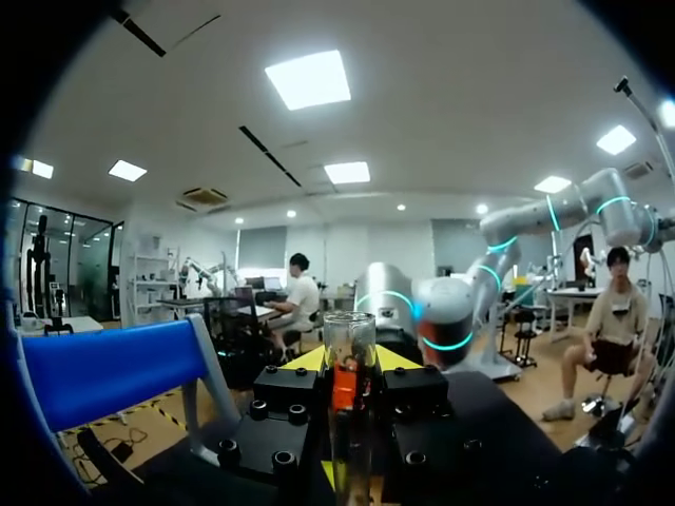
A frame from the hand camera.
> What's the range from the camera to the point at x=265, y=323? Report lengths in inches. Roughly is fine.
It's about 95 in away.
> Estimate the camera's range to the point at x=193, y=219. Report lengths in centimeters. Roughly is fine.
Roughly 430 cm.
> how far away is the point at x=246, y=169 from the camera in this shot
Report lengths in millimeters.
2733 mm from the camera.
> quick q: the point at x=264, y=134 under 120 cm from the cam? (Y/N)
N.
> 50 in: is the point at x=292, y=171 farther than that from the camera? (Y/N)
Y.
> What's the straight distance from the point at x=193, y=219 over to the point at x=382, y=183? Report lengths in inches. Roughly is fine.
Around 169 in, point to point.
